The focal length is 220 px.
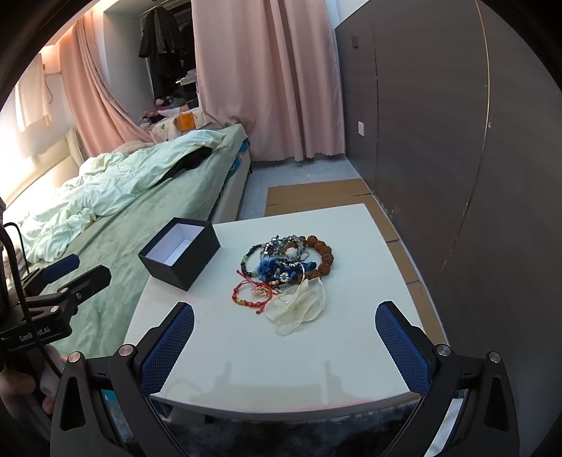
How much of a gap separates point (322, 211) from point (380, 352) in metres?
0.29

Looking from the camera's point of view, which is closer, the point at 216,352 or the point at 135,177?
the point at 216,352

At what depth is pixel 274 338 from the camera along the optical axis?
246mm

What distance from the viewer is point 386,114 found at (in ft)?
2.65

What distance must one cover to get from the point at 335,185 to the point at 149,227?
1.17 meters

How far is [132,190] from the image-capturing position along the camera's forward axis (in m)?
0.68

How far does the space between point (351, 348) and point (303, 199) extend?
113.6 cm

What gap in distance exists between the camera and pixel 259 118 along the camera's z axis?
57.29 inches

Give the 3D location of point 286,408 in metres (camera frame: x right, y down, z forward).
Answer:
(0.002, 0.172, 0.176)

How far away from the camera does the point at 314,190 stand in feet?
4.48

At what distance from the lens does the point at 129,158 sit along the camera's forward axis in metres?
1.03

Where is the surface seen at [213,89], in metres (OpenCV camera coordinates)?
(-0.504, -1.077, 1.201)

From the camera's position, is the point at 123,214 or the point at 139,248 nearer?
the point at 139,248

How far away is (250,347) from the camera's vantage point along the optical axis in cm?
24.0

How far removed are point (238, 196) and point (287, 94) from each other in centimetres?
85.2

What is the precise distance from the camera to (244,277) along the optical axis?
331mm

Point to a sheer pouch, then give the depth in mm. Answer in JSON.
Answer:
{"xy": [299, 309], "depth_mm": 265}

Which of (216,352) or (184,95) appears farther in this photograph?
(184,95)
